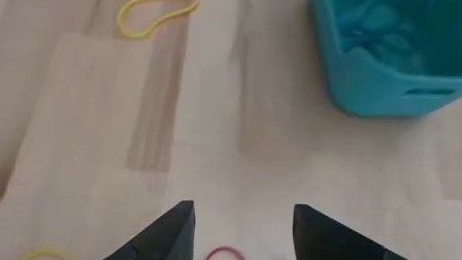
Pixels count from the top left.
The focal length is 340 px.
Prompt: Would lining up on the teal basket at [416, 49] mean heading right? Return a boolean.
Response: True

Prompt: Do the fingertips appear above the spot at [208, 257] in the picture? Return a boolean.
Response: True

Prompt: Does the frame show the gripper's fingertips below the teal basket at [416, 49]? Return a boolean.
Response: True

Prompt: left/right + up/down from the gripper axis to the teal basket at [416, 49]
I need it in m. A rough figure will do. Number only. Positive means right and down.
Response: (0.15, -0.04)

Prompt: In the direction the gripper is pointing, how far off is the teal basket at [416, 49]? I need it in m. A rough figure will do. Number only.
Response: 0.19

